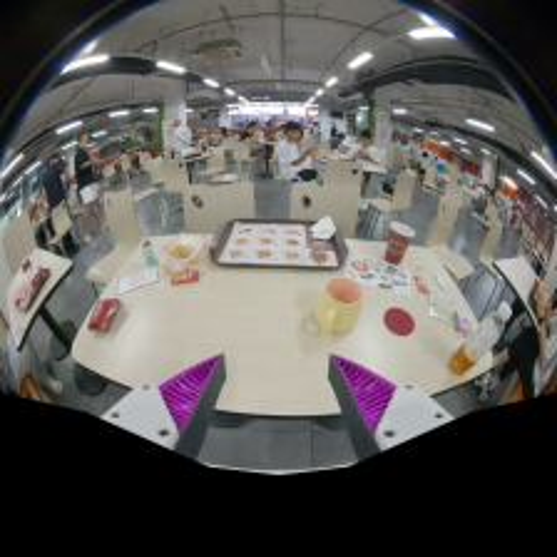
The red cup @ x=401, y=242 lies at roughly 24.1 inches from the camera.
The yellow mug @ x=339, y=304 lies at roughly 16.4 inches from the camera.
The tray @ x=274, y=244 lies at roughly 28.8 inches from the camera.
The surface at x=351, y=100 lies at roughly 207.5 inches from the camera.
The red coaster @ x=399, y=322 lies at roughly 19.2 inches from the camera.
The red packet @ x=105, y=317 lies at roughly 16.9 inches from the camera.
